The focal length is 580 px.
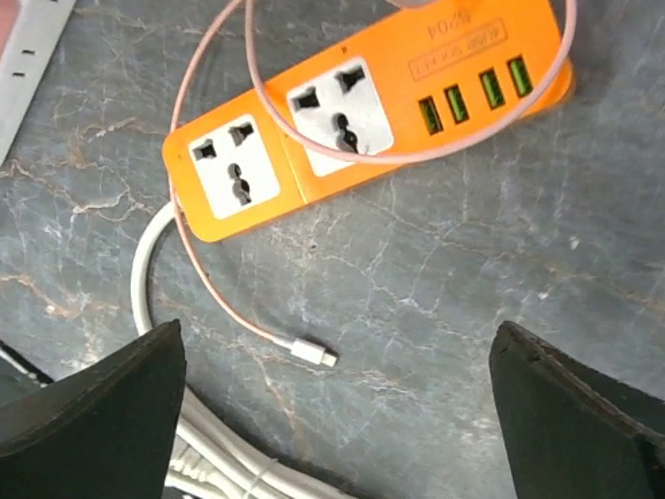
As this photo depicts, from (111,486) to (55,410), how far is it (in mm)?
20

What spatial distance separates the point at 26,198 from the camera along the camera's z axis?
32.6cm

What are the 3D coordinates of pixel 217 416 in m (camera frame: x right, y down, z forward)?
(-0.060, 0.087, 0.304)

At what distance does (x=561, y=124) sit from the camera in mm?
213

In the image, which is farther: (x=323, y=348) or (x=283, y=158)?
(x=323, y=348)

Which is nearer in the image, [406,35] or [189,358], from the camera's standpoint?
[406,35]

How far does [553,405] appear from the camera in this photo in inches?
4.10

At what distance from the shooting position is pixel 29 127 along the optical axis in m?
0.315

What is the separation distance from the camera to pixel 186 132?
0.240 m

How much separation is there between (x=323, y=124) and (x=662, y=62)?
0.119m

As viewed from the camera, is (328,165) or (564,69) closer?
(564,69)

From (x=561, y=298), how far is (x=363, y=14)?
0.447 ft

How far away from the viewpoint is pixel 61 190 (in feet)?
1.033

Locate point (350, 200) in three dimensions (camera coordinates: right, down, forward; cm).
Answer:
(0.8, -2.1, 25.1)

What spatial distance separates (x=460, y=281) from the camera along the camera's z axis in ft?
0.784

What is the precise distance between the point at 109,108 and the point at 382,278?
0.159 m

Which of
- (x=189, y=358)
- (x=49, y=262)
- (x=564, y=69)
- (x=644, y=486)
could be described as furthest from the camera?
(x=49, y=262)

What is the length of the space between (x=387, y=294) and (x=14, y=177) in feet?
0.727

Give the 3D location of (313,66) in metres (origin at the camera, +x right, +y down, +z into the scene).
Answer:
(-0.007, -0.066, 0.213)

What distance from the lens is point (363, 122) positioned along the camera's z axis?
0.687ft

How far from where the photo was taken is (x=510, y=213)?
0.226 m

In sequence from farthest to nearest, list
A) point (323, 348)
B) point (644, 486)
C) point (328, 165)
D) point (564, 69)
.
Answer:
point (323, 348) > point (328, 165) > point (564, 69) > point (644, 486)

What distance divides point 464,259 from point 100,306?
0.661ft
